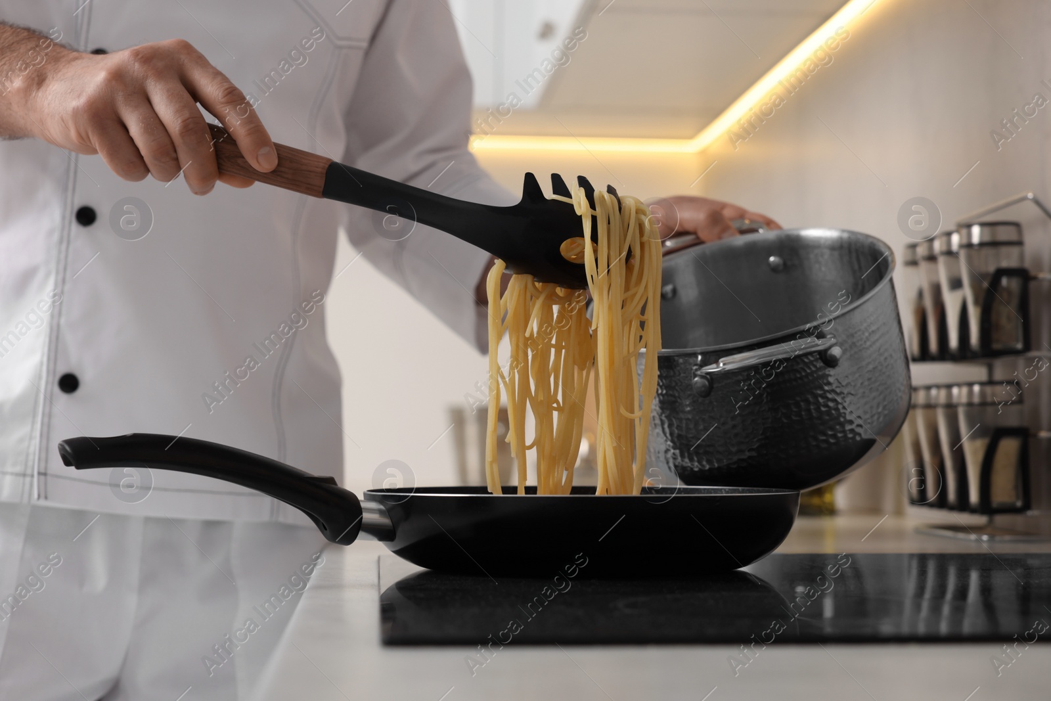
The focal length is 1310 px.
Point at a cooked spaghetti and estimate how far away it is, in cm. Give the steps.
Location: (581, 354)
Edge pixels: (549, 493), (614, 199)
Size in the image = sqrt((614 - 549)**2 + (493 - 199)**2) = 301 px
True size ~ 18.4 cm
Distance = focal length * true size / size in the image = 1310 * 18.4 / 301 = 80.1 cm
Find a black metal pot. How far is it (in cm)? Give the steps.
Location: (778, 359)
Edge pixels: (683, 481), (872, 238)
Size in the image = sqrt((872 - 683)**2 + (481 - 238)**2) = 308 px
True size ~ 18.3 cm
Distance = focal length * true size / size in the image = 1310 * 18.3 / 308 = 77.8 cm
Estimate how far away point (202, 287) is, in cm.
90.3
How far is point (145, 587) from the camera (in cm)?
86.7
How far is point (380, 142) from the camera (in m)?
1.072
